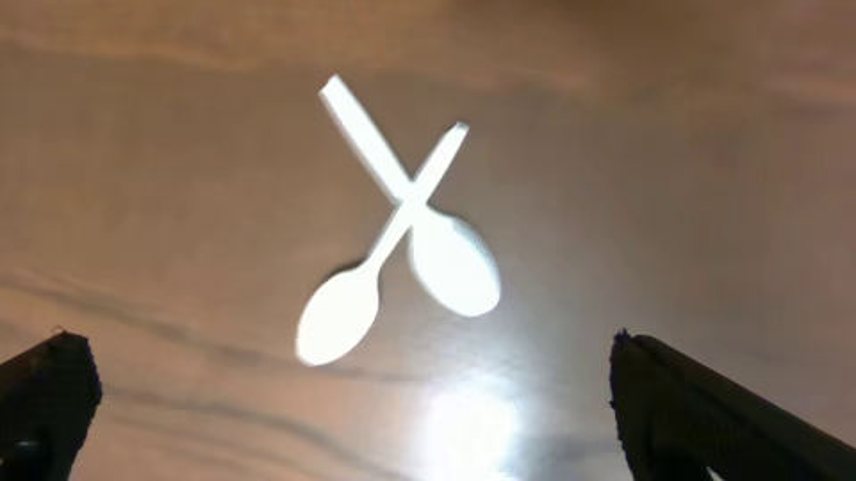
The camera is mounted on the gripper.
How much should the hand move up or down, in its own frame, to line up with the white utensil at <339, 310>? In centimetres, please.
down 16.9cm
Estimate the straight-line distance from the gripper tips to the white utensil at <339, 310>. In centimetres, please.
27.0cm
